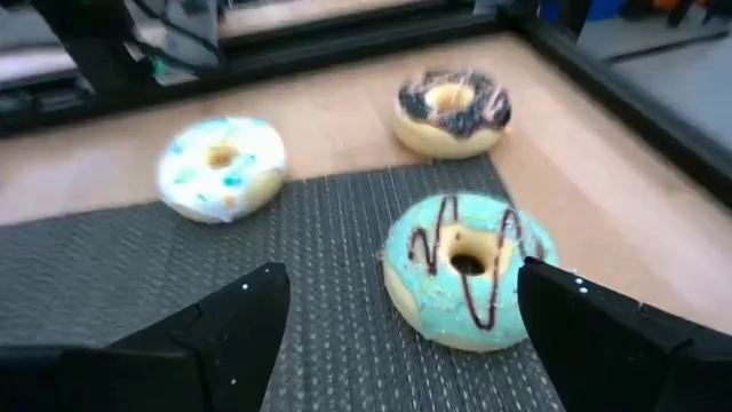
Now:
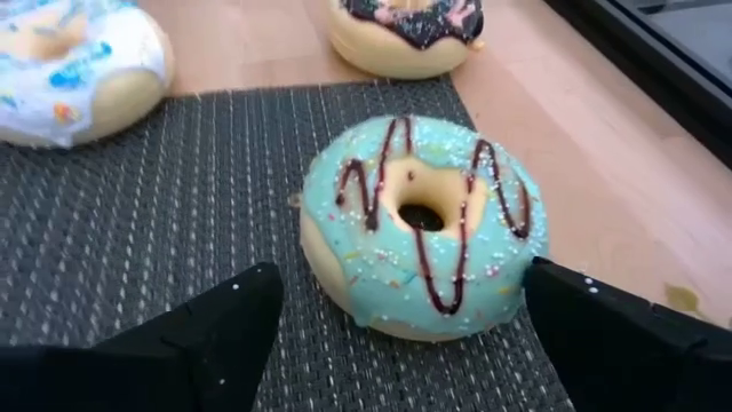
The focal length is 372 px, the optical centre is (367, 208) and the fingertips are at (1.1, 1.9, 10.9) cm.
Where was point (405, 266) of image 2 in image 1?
[455, 298]
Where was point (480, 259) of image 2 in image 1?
[507, 293]
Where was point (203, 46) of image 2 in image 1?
[303, 142]
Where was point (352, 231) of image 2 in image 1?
[420, 276]
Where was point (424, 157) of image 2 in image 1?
[467, 224]
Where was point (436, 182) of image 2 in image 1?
[476, 240]
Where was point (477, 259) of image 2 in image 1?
[505, 293]
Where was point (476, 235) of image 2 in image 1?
[504, 277]
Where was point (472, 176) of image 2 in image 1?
[502, 236]
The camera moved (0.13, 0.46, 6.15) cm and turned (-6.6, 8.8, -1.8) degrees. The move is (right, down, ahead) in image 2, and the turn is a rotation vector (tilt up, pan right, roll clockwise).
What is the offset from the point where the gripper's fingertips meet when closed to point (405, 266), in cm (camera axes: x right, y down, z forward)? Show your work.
In image 1: (455, 298)
Lens distortion: small
Without the rotation = (455, 298) rotated by (6.6, -8.8, 1.8) degrees = (393, 254)
Parallax in x = 393 - 405 = -12 px
Pixels from centre = 393 - 367 = 26 px
Depth = (focal length * move right - pixels from centre * move ahead) / parallax = (372 * 0.13 - 26 * 6.15) / (-12) = (48.36 - 159.9) / (-12) = -111.54 / (-12) = 9.3 cm
Right of the camera = (x - centre x) * depth / focal length = (405 - 367) * 9.3 / 372 = 1.0 cm
Down from the camera = (y - centre y) * depth / focal length = (266 - 208) * 9.3 / 372 = 1.5 cm
Offset = (right, down, depth) - fingertips = (1.0, 1.5, 9.3) - (1.1, 1.9, 10.9) = (-0.1, -0.4, -1.6) cm
Between the fingers? yes
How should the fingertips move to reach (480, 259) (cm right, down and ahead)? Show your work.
In image 1: (507, 293)
Lens distortion: small
Without the rotation = (507, 293) rotated by (6.6, -8.8, 1.8) degrees = (441, 249)
Parallax in x = 441 - 480 = -39 px
Pixels from centre = 441 - 367 = 74 px
Depth = (focal length * move right - pixels from centre * move ahead) / parallax = (372 * 0.13 - 74 * 6.15) / (-39) = (48.36 - 455.1) / (-39) = -406.74 / (-39) = 10.4 cm
Right of the camera = (x - centre x) * depth / focal length = (480 - 367) * 10.4 / 372 = 3.2 cm
Down from the camera = (y - centre y) * depth / focal length = (259 - 208) * 10.4 / 372 = 1.4 cm
Offset = (right, down, depth) - fingertips = (3.2, 1.4, 10.4) - (1.1, 1.9, 10.9) = (2.1, -0.5, -0.5) cm
Between the fingers? maybe
